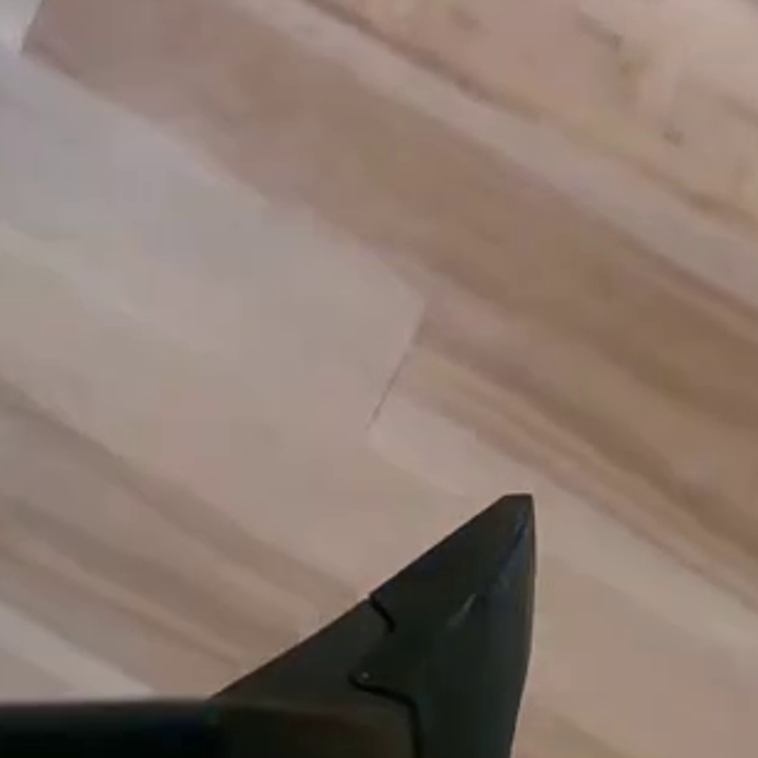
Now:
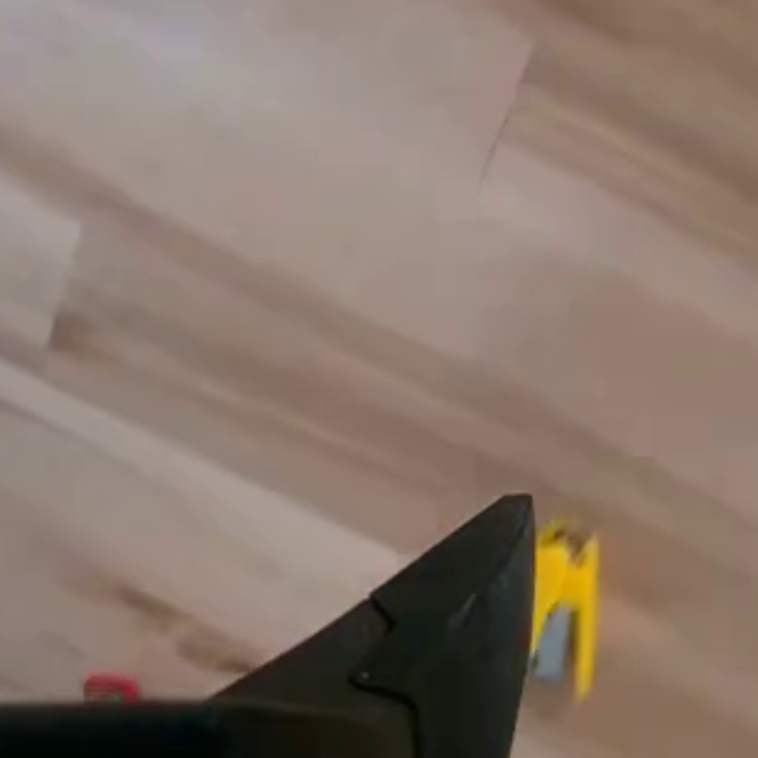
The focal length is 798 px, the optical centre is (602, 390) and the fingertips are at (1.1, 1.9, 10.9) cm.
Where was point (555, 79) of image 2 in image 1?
[446, 341]
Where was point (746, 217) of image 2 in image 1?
[611, 474]
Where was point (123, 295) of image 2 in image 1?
[28, 498]
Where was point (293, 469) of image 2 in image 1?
[177, 672]
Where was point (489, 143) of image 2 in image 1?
[381, 388]
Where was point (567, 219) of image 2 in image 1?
[448, 463]
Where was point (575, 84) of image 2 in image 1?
[464, 346]
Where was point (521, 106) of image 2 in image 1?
[412, 360]
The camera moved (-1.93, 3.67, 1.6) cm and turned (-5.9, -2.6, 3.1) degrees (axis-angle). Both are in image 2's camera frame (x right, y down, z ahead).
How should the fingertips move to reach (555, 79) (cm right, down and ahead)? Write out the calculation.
Match in image 1: (446, 341)
Lens distortion: small
With the camera's turn undone = (446, 341) rotated by (5.9, 2.6, -3.1) degrees = (477, 266)
Disparity in y = 266 − 79 = 187 px
Pixels from centre = 266 − 390 = -124 px
Depth = (focal length × move down − pixels from centre × move ahead) ÷ disparity = (798 × 3.67 − (-124) × 1.6) ÷ 187 = (2928.66 − (-198.4)) ÷ 187 = 3127.06 ÷ 187 = 16.7 cm
Right of the camera = (x − centre x) × depth ÷ focal length = (555 − 602) × 16.7 ÷ 798 = -1.0 cm
Down from the camera = (y − centre y) × depth ÷ focal length = (79 − 390) × 16.7 ÷ 798 = -6.5 cm
Offset = (right, down, depth) − fingertips = (-1.0, -6.5, 16.7) − (1.1, 1.9, 10.9) = (-2.1, -8.4, 5.8) cm
Would closing now pinch that exact spot? no
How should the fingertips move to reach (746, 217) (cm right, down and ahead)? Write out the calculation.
Match in image 1: (611, 474)
Lens distortion: small
With the camera's turn undone = (611, 474) rotated by (5.9, 2.6, -3.1) degrees = (649, 390)
Disparity in y = 390 − 217 = 173 px
Pixels from centre = 390 − 390 = 0 px
Depth = (focal length × move down − pixels from centre × move ahead) ÷ disparity = (798 × 3.67 − 0 × 1.6) ÷ 173 = (2928.66 − 0) ÷ 173 = 2928.66 ÷ 173 = 16.9 cm
Right of the camera = (x − centre x) × depth ÷ focal length = (746 − 602) × 16.9 ÷ 798 = 3.0 cm
Down from the camera = (y − centre y) × depth ÷ focal length = (217 − 390) × 16.9 ÷ 798 = -3.7 cm
Offset = (right, down, depth) − fingertips = (3.0, -3.7, 16.9) − (1.1, 1.9, 10.9) = (1.9, -5.6, 6.0) cm
Would closing now pinch that exact spot? no
